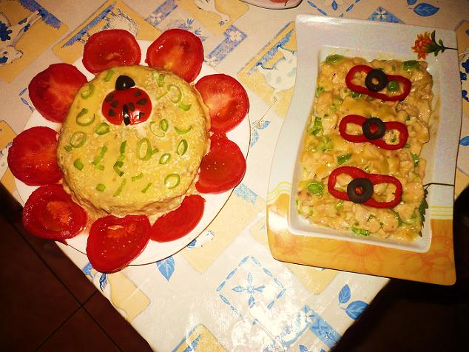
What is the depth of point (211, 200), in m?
0.499
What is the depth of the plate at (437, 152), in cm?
49.1
